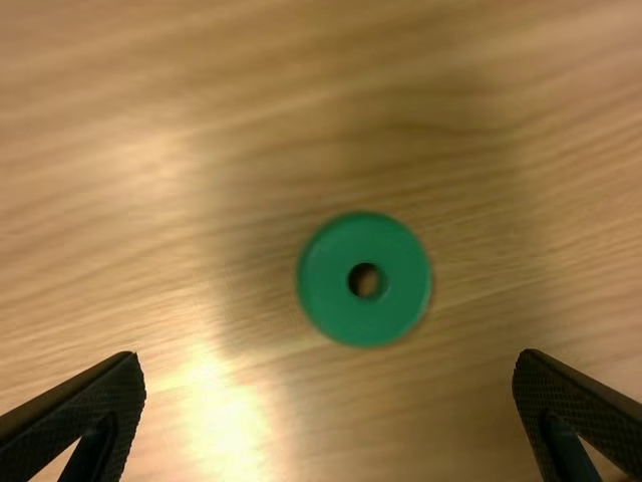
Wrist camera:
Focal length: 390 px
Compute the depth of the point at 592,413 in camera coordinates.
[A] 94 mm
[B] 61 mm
B
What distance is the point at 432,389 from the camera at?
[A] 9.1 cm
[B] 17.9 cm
B
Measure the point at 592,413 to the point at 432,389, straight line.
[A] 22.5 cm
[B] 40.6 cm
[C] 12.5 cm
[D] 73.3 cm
C
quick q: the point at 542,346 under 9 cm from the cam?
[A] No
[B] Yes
A
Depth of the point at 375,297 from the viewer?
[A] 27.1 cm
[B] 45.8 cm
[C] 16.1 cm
C
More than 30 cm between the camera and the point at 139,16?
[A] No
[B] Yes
A
